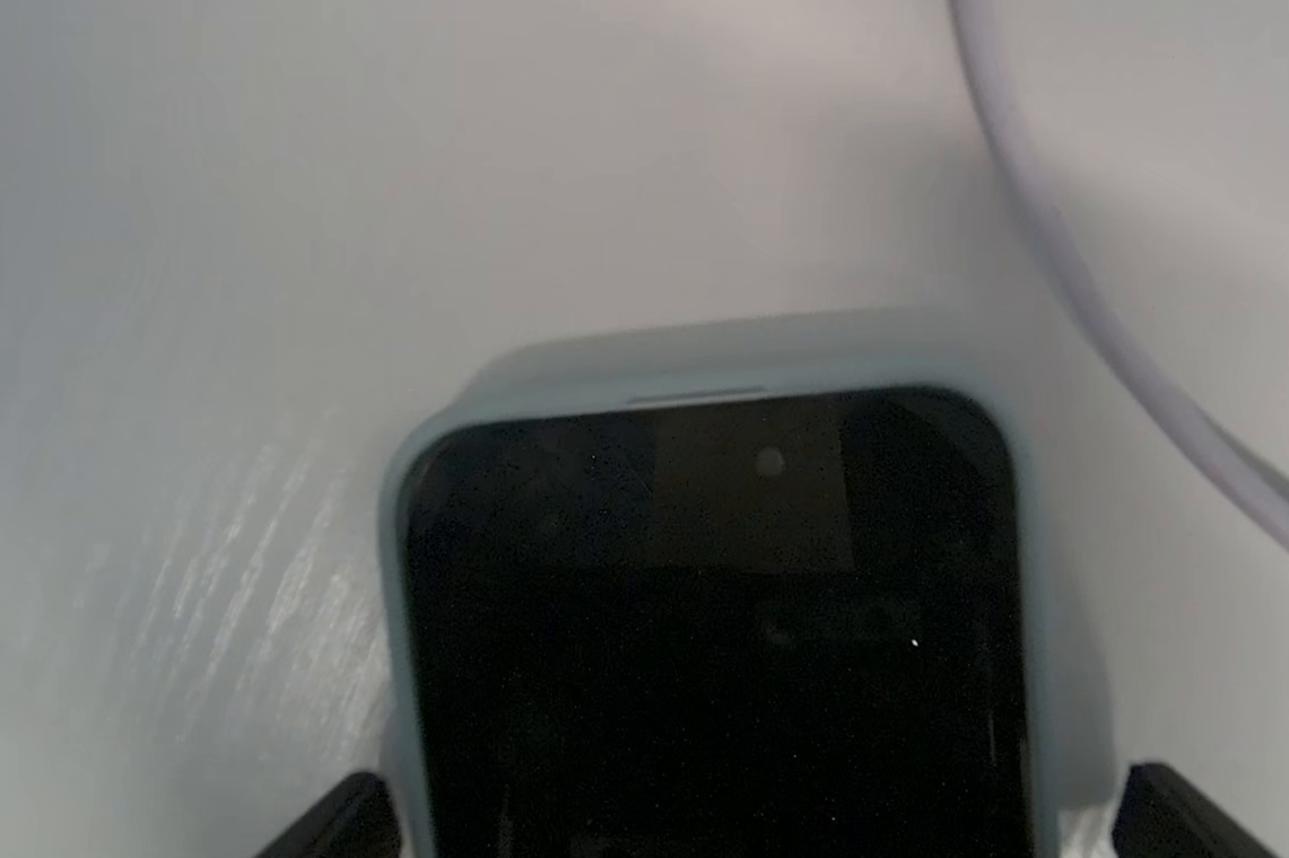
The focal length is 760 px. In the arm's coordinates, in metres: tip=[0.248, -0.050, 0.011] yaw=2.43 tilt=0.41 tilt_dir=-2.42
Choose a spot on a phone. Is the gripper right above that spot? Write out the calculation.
Phone: pixel (708, 591)
Spot straight below the gripper: (757, 779)
Gap right in the picture ≈ -0.006 m
Gap up in the picture ≈ 0.024 m
Picture right, in the arm's axes = (cos(yaw), sin(yaw)) = (cos(2.43), sin(2.43)) = (-0.757, 0.653)
Picture up, in the arm's axes = (-sin(yaw), cos(yaw)) = (-0.653, -0.757)
Move = gap right × picture right + gap up × picture up = -0.006 × (-0.757, 0.653) + 0.024 × (-0.653, -0.757) = (-0.011, -0.022) m
New position = tip + move = (0.248, -0.050) + (-0.011, -0.022) = (0.237, -0.072) m
Distance to move = √((-0.011)² + (-0.022)²) = 0.025 m
Lined up (within 0.02 m)? 0.025 ≥ 0.02, so no
